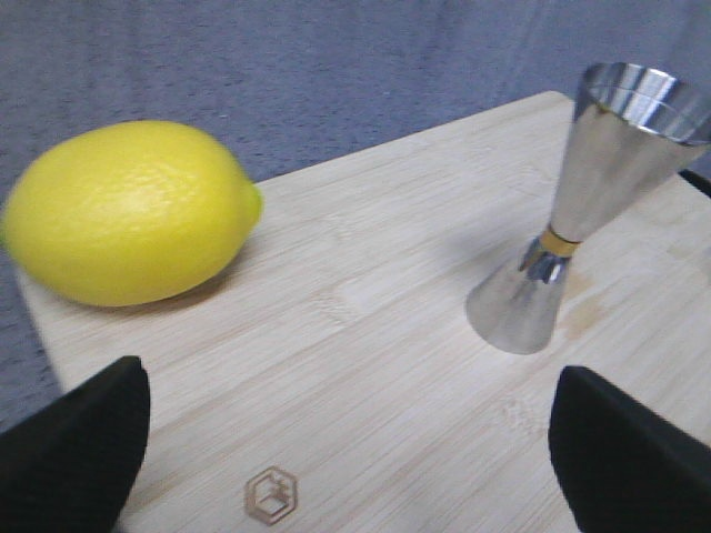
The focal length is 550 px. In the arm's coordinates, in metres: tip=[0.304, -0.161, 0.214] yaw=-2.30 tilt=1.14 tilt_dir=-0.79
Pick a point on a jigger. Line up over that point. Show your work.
Jigger: at (628, 147)
Spot straight below the gripper: (307, 523)
Error right in the picture ≈ 0.078 m
Error up in the picture ≈ 0.079 m
Picture right, in the arm's axes = (cos(yaw), sin(yaw)) = (cos(-2.30), sin(-2.30)) = (-0.666, -0.746)
Picture up, in the arm's axes = (-sin(yaw), cos(yaw)) = (0.746, -0.666)
Move = error right * picture right + error up * picture up = 0.078 * (-0.666, -0.746) + 0.079 * (0.746, -0.666) = (0.007, -0.111) m
Goal = tip + move = (0.304, -0.161) + (0.007, -0.111) = (0.311, -0.272) m
Distance to move = sqrt(0.007^2 + (-0.111)^2) = 0.111 m
Lined up to begin with (within 0.02 m)? 0.111 >= 0.02, so no
